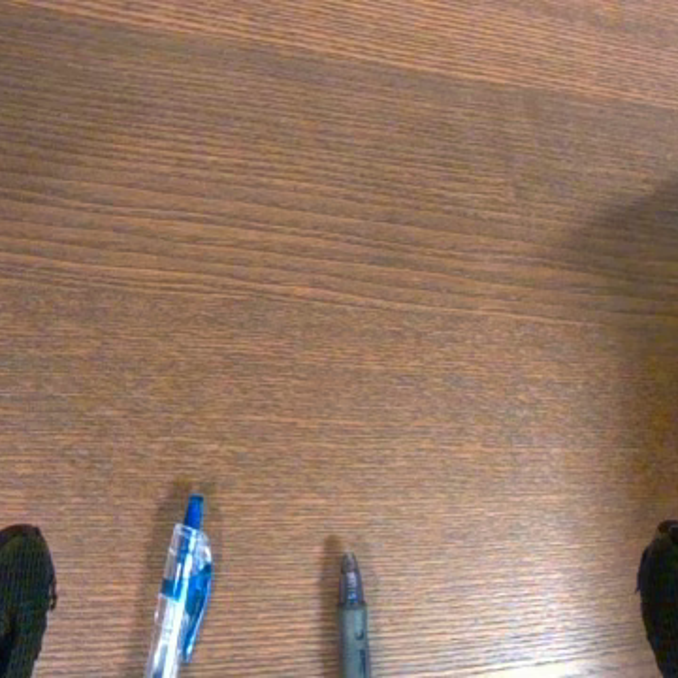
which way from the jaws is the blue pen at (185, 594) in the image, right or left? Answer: left
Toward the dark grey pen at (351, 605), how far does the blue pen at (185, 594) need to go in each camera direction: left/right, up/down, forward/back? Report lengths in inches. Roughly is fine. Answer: right: 2, down: 0, forward: 1
